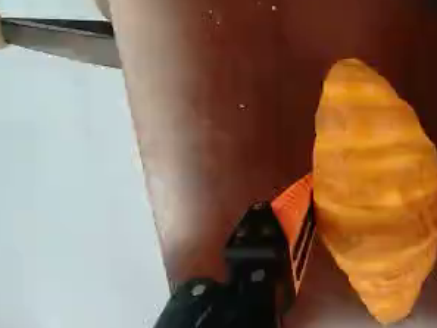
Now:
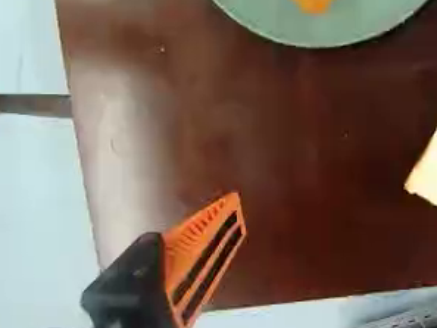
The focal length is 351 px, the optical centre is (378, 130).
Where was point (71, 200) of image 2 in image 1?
[95, 123]
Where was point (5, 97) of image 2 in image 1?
[15, 27]
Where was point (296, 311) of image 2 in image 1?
hidden
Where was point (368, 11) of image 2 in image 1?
out of view
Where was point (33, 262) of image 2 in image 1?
[59, 182]
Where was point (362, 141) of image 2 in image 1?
out of view
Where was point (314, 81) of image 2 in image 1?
out of view
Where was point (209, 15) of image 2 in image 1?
out of view
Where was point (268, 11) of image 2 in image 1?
out of view
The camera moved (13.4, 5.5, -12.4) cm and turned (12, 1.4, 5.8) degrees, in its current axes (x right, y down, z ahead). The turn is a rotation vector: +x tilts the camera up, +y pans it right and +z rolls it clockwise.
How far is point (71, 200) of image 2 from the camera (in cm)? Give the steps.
Same point in image 1: (95, 123)
Lens distortion: too large to triangulate
Estimated depth ≈ 113.5 cm
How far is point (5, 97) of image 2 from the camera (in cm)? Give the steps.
Same point in image 1: (15, 27)
Lens distortion: too large to triangulate
Estimated depth ≈ 51.8 cm
